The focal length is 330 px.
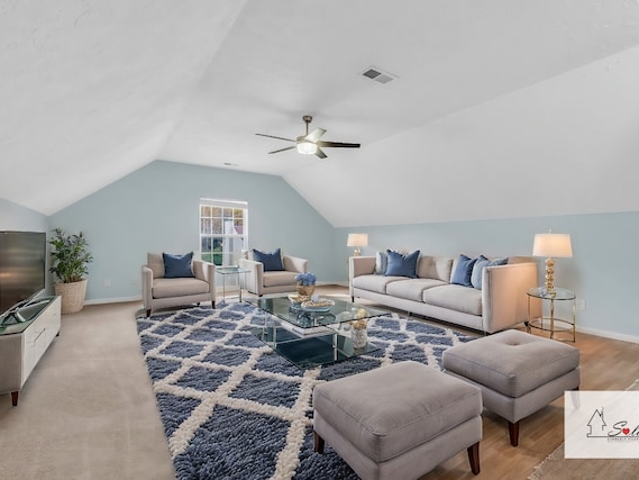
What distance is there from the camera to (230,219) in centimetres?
685

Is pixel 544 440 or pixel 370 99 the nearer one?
pixel 544 440

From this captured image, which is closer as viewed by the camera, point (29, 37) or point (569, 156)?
point (29, 37)

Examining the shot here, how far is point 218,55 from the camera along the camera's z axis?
2.60m

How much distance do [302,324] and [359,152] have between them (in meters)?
3.14

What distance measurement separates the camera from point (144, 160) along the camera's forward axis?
5245mm

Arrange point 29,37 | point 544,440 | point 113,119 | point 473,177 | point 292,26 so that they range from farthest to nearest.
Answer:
point 473,177 → point 113,119 → point 292,26 → point 544,440 → point 29,37

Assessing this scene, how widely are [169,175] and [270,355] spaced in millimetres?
4414

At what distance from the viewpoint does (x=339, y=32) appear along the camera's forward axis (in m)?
2.24

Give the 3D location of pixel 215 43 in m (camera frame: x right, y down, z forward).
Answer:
(-0.73, -1.39, 2.35)

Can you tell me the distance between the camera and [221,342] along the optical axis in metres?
3.44

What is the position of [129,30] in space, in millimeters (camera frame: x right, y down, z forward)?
(-902, -996, 1612)

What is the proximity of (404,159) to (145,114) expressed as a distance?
10.6ft

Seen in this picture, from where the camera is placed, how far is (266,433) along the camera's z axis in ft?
6.15

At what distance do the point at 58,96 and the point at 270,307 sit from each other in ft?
8.13

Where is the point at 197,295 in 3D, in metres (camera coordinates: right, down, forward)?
(-1.75, 0.79, 4.80)

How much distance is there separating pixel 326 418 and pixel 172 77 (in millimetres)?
2546

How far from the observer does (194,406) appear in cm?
219

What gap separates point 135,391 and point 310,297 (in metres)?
1.74

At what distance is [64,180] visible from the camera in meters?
3.64

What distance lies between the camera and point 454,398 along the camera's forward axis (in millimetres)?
1471

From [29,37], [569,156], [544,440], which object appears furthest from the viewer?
[569,156]

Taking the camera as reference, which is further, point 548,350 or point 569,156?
point 569,156
